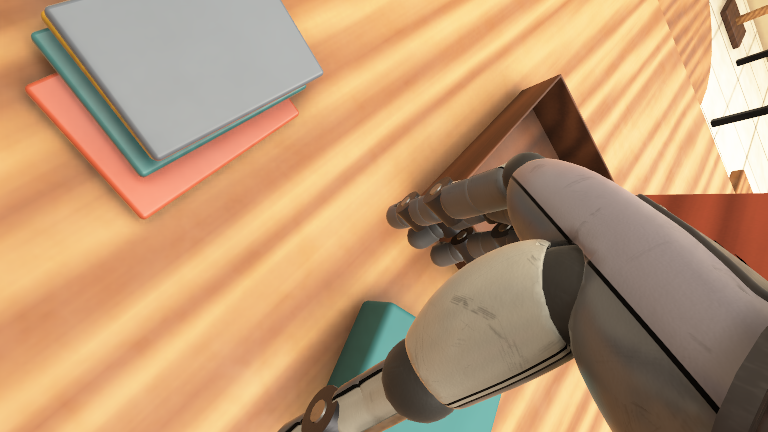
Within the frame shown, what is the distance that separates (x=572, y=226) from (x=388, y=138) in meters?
0.29

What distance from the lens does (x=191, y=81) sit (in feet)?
0.81

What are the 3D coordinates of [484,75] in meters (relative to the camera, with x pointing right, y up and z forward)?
(0.107, 0.150, 0.451)

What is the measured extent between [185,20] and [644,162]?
0.65 metres

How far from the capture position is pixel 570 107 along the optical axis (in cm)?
46.0

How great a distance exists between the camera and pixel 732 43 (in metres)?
3.62

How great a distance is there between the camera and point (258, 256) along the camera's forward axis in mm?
288

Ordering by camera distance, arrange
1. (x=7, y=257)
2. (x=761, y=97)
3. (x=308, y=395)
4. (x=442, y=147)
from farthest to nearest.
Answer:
(x=761, y=97) → (x=442, y=147) → (x=308, y=395) → (x=7, y=257)

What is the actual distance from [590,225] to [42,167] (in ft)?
0.88

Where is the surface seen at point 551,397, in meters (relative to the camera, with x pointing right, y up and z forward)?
(0.179, -0.194, 0.452)

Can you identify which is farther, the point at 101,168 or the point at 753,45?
the point at 753,45

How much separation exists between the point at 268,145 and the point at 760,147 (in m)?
4.97

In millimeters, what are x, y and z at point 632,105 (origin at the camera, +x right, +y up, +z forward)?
(381, 170, 647)

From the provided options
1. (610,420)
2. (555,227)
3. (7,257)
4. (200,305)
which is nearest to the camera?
(610,420)

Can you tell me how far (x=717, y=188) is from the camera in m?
0.82

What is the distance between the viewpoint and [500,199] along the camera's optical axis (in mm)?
125

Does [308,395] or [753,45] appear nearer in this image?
[308,395]

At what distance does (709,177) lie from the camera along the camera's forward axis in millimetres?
800

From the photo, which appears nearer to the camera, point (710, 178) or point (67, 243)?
point (67, 243)

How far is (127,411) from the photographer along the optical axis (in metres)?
0.24

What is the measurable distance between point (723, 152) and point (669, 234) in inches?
160.15

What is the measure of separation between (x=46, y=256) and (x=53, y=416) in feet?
0.27

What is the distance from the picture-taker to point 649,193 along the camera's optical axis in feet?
2.12
